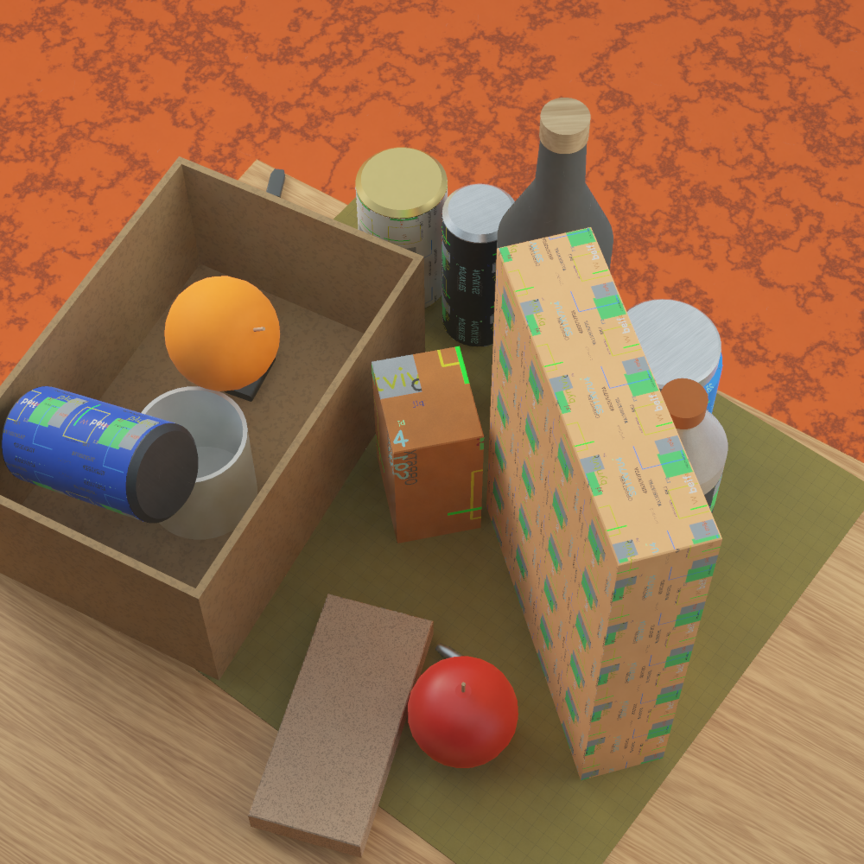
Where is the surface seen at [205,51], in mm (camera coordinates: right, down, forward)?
(-353, -592, 2790)

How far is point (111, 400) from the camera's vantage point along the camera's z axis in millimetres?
1325

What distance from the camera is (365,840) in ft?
3.74

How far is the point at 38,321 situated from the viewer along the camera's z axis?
8.245 feet

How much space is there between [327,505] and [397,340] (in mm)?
127

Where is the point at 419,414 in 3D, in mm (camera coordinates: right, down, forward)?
(-8, -12, 1175)

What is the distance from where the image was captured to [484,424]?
1.31 m

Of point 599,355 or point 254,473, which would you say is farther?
point 254,473

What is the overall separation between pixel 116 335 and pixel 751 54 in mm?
1720

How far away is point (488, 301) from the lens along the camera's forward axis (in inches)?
51.17

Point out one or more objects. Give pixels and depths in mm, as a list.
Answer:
- can (405, 206): 1269 mm

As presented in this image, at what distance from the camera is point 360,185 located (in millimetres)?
1280

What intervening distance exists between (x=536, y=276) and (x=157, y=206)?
0.38 m

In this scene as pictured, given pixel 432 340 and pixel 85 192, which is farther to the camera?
pixel 85 192

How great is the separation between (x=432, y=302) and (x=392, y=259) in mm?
114

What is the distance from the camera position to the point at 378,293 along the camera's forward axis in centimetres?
130.2

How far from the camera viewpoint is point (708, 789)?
1.17 m

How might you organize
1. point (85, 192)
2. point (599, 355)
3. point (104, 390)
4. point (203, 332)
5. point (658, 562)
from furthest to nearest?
point (85, 192)
point (104, 390)
point (203, 332)
point (599, 355)
point (658, 562)
